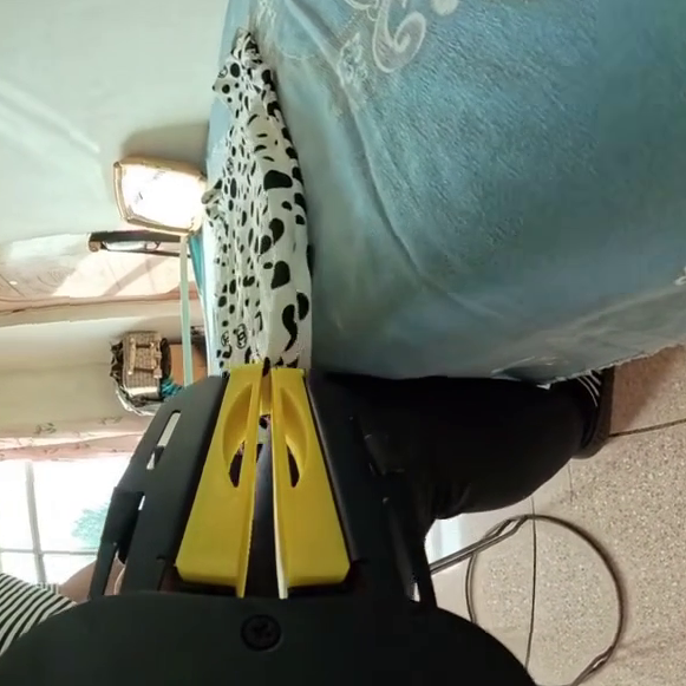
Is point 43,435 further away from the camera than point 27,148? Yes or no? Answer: yes
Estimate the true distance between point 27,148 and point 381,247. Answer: 55.3 inches
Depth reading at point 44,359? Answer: 91.5 inches
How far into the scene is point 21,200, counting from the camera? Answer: 35.1 inches
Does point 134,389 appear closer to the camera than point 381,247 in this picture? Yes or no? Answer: no
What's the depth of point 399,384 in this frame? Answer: 10.4 inches
